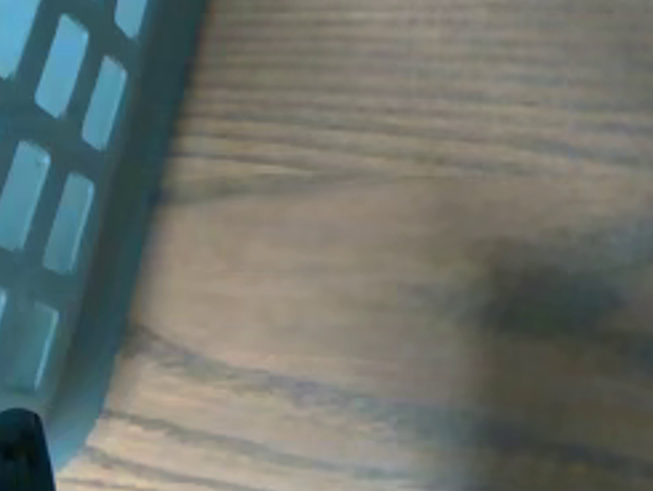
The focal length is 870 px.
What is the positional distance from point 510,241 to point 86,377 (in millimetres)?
134

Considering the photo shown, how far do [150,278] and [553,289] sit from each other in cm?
13.1

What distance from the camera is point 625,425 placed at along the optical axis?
223 millimetres

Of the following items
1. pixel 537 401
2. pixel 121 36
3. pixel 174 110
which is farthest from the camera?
pixel 174 110

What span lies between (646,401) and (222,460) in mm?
122

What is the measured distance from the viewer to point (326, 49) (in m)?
0.291

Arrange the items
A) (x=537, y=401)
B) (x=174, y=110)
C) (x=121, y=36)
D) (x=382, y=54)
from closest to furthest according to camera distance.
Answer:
(x=537, y=401)
(x=121, y=36)
(x=382, y=54)
(x=174, y=110)

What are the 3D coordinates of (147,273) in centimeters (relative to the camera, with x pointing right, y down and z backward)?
(-5.8, 0.8, -29.3)

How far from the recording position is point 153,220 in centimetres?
29.9

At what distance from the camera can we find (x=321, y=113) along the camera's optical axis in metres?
0.285

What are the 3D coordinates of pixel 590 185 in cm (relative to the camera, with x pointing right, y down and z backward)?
(7.6, -1.7, -24.3)

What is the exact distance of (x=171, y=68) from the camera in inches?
11.67

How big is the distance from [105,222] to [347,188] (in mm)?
74

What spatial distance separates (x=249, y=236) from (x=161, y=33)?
7.2 centimetres

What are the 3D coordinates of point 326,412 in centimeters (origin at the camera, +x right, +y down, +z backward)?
(0.1, 4.7, -25.6)

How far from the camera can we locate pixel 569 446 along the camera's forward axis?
0.227 m

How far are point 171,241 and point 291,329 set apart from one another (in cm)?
5.5

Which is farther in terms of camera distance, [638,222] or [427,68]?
[427,68]

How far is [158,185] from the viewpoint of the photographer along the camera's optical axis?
30.0cm

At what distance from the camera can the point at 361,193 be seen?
0.889ft

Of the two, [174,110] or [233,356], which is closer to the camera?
[233,356]

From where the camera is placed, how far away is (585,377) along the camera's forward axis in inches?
9.05

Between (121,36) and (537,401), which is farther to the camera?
(121,36)
